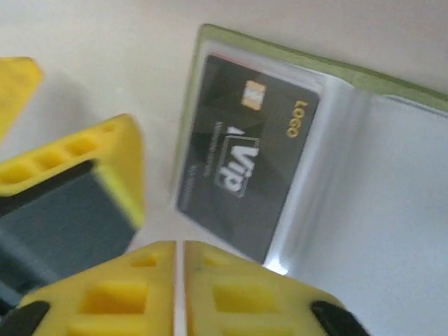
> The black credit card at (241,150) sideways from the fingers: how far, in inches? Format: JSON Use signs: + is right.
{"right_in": 1}
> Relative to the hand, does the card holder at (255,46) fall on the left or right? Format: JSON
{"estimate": "right"}
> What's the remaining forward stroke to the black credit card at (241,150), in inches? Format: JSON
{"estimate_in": 3}
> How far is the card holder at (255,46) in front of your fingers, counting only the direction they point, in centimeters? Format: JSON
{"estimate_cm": 9}
